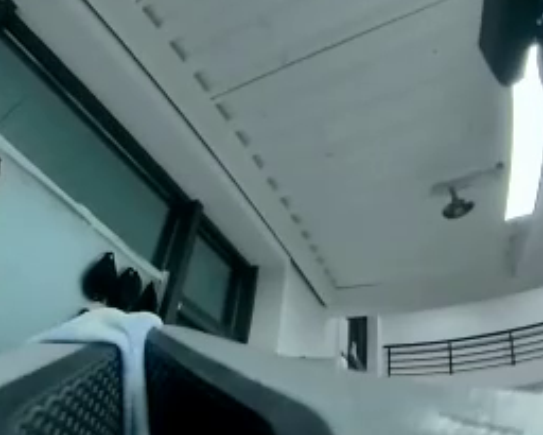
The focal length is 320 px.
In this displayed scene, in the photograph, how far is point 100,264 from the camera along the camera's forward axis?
1.426m

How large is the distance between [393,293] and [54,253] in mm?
3438

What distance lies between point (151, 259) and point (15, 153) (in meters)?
1.080

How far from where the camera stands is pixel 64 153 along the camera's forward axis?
4.583ft

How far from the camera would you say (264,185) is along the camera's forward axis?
96.38 inches

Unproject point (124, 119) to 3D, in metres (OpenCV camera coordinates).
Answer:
(-0.810, -0.557, 1.629)

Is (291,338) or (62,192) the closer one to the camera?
(62,192)

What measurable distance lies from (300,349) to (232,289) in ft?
2.629

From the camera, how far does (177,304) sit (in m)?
1.810

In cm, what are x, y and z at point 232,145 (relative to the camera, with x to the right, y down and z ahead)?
(-24.0, -47.0, 209.0)

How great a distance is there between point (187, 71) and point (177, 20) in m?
0.314

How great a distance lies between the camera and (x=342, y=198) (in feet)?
8.600

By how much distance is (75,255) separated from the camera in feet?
4.314

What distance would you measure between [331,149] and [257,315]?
1.392m

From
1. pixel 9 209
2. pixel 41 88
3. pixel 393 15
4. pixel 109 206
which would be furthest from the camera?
pixel 109 206

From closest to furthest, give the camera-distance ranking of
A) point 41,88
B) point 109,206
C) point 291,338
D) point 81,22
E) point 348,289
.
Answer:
point 81,22, point 41,88, point 109,206, point 291,338, point 348,289

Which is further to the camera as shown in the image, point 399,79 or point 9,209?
point 399,79

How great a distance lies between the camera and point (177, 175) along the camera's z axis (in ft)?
6.598

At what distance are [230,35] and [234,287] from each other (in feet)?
6.566

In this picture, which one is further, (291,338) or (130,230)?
(291,338)

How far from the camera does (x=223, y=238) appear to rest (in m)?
2.584

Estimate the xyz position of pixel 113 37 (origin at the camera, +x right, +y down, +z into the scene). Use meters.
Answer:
(-0.718, -0.896, 1.280)

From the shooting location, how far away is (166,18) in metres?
1.435
